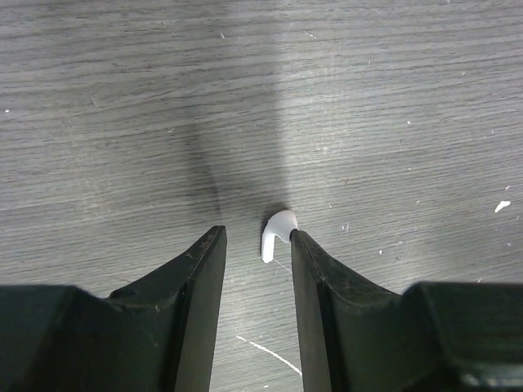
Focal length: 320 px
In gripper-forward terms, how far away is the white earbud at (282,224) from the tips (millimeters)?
11 millimeters.
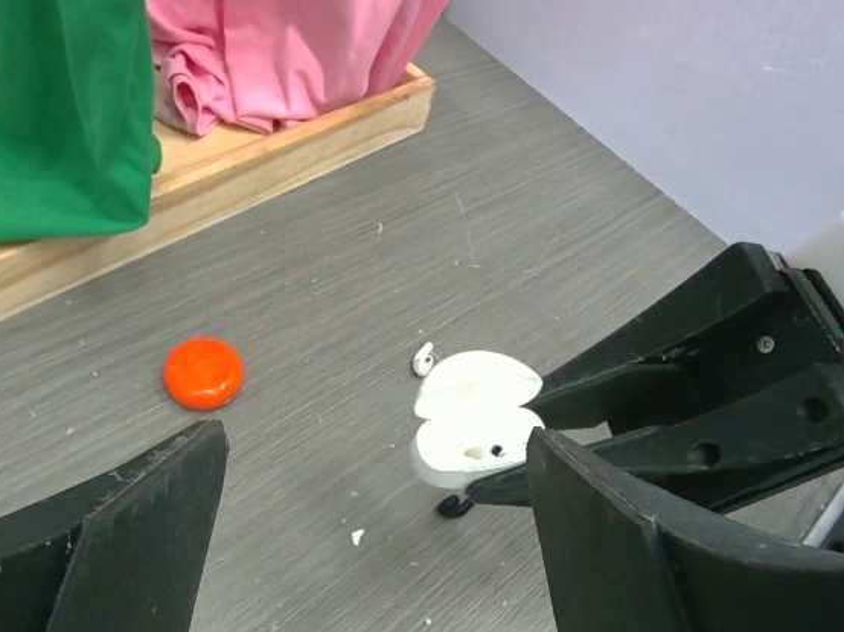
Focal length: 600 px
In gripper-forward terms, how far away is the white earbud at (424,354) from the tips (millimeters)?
207 millimeters.
